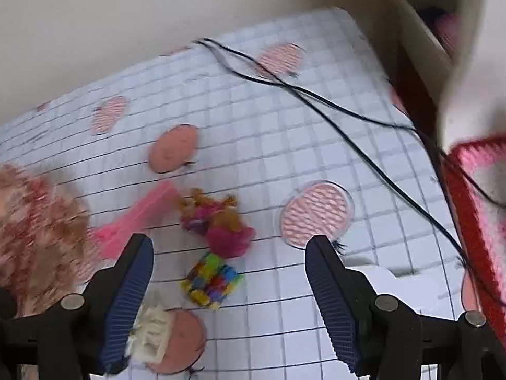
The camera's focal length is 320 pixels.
Q: Ignore everything else; how wide is the multicoloured bead toy at column 210, row 280?
A: around 36 mm
Q: From where this photo was taken, how far away is the multicoloured bead toy at column 210, row 280?
A: around 244 mm
